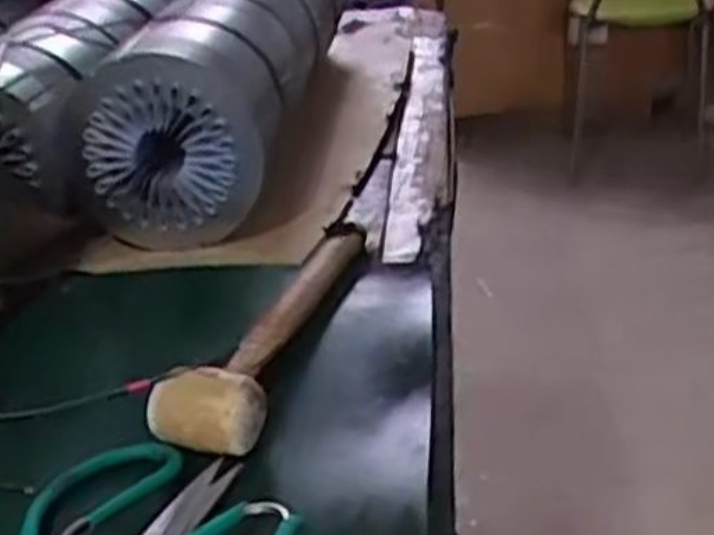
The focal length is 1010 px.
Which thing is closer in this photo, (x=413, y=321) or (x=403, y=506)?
(x=403, y=506)

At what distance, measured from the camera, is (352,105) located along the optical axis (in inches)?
41.82

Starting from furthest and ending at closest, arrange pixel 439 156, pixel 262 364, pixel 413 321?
pixel 439 156 → pixel 413 321 → pixel 262 364

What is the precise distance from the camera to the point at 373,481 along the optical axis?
0.514 metres

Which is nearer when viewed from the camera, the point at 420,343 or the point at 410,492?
the point at 410,492

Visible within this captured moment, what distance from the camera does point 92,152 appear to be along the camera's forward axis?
76.8 centimetres

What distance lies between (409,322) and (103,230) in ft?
0.932

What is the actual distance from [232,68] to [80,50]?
0.195 metres

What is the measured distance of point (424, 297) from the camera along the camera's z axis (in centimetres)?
69.6

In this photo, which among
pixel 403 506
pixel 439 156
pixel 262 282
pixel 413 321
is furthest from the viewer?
pixel 439 156

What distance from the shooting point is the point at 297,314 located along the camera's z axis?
24.85 inches

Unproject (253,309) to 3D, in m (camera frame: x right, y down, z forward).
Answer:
(-0.081, 0.033, 0.783)

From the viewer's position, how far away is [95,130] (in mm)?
759

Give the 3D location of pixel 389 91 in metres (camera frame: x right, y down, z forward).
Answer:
(0.036, -0.194, 1.114)

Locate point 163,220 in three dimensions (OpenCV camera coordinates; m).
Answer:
(-0.153, -0.037, 0.792)

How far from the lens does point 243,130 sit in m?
0.769

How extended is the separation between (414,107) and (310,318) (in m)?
0.511

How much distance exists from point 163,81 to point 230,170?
0.289ft

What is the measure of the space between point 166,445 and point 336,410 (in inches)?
4.03

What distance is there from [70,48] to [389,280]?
1.218 feet

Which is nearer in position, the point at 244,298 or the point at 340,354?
the point at 340,354

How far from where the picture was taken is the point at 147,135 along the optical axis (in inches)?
29.44

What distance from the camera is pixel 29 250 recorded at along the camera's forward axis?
0.809 metres
